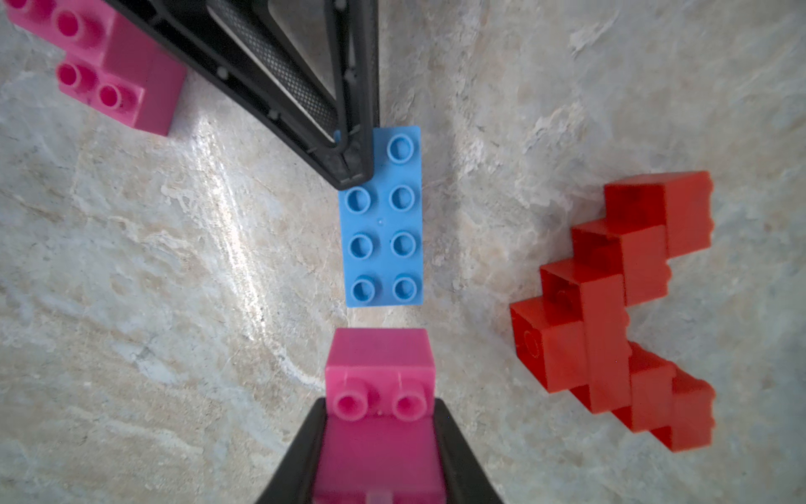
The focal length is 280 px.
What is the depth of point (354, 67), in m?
0.08
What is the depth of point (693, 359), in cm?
17.0
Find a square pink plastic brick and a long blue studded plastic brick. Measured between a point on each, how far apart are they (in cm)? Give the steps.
Square pink plastic brick: pixel (380, 361), depth ≈ 8.2 cm
Long blue studded plastic brick: pixel (383, 218), depth ≈ 10.7 cm
Offset across the image ≈ 4.1 cm
Depth offset = 10.7 - 8.2 = 2.5 cm
Total distance = sqrt(offset across the image^2 + depth offset^2) = sqrt(4.1^2 + 2.5^2) = 4.8 cm
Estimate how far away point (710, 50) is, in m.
0.14
